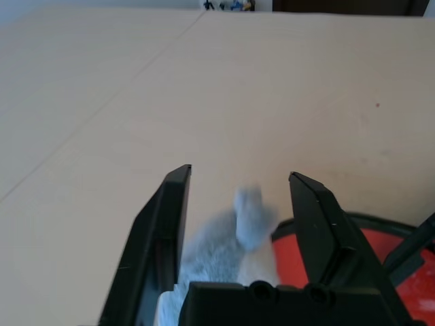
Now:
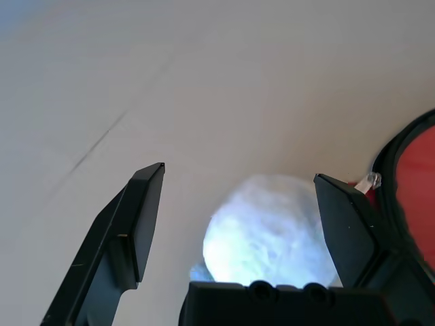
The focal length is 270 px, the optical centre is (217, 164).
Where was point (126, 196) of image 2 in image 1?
on the gripper
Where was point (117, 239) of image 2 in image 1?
on the gripper
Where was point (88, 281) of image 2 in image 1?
on the gripper
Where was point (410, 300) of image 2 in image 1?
on the gripper
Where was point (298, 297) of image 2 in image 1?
on the gripper
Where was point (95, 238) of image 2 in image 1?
on the gripper
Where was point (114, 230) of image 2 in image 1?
on the gripper
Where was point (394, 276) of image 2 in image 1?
on the gripper
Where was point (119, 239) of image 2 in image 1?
on the gripper
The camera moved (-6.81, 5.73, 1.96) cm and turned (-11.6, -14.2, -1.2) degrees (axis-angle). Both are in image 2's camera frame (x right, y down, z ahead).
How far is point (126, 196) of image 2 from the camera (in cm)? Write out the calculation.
Same point in image 1: it moves with the camera, so can't triangulate
Depth ≈ 9.2 cm
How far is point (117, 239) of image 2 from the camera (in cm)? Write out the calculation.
Same point in image 1: it moves with the camera, so can't triangulate
Depth ≈ 7.6 cm
